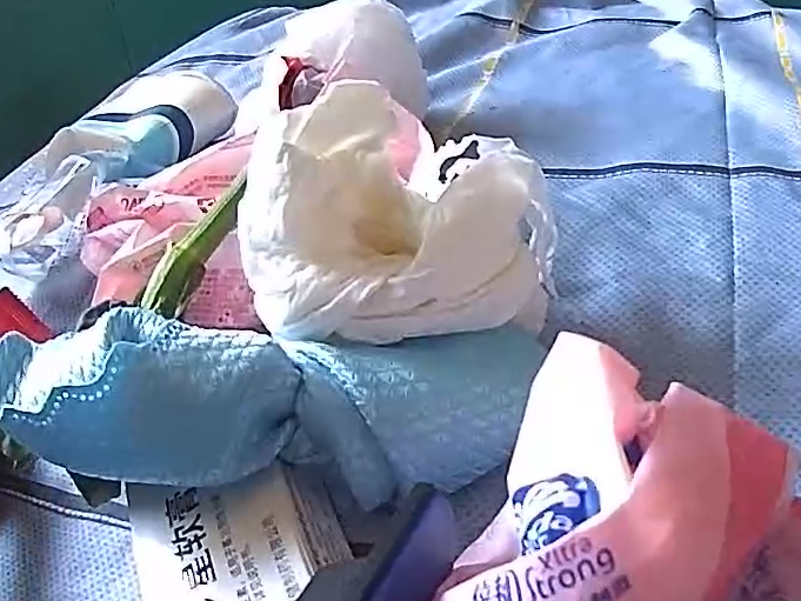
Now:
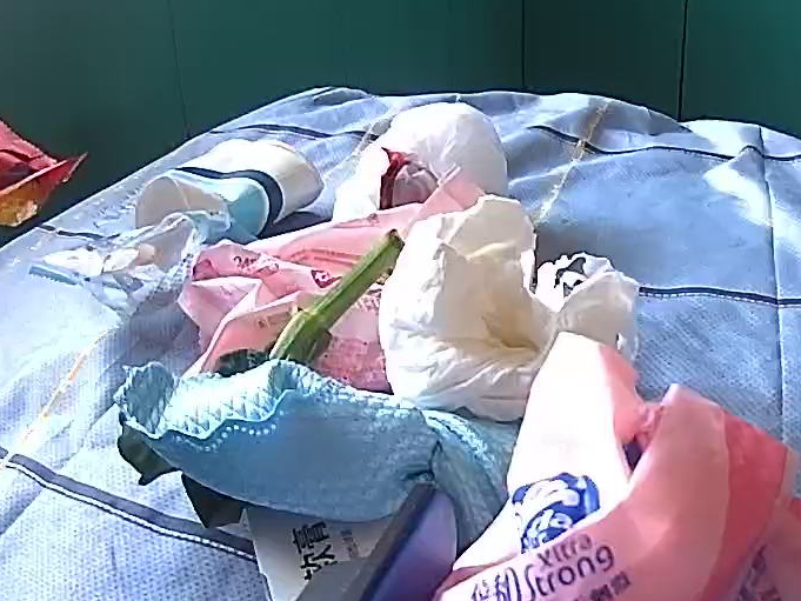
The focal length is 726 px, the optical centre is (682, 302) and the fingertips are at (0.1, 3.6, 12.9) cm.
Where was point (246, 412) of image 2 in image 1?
[82, 375]
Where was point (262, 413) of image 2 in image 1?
[96, 373]
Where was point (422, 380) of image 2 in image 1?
[284, 307]
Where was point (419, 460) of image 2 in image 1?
[279, 404]
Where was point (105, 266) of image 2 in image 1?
[12, 240]
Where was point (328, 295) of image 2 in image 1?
[201, 224]
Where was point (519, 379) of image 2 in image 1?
[392, 294]
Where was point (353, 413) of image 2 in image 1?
[194, 358]
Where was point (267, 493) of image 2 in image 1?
[116, 464]
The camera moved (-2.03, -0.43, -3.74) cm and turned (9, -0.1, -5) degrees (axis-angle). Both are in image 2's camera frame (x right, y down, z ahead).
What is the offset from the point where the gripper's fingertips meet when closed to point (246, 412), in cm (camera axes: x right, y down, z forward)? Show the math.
In image 1: (82, 375)
Lens distortion: too large to triangulate
Depth by eye ≈ 14.0 cm
Right of the camera ≈ -9.8 cm
Down from the camera ≈ 2.5 cm
Offset = (right, down, depth) − fingertips = (-9.8, 2.5, 14.0) − (0.1, 3.6, 12.9) = (-9.9, -1.1, 1.1) cm
Between the fingers? no
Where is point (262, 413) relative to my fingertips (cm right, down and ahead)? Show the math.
In image 1: (96, 373)
Lens distortion: too large to triangulate
Depth by eye ≈ 14.0 cm
Right of the camera ≈ -9.3 cm
Down from the camera ≈ 2.4 cm
Offset = (right, down, depth) − fingertips = (-9.3, 2.4, 14.0) − (0.1, 3.6, 12.9) = (-9.4, -1.2, 1.1) cm
Between the fingers? no
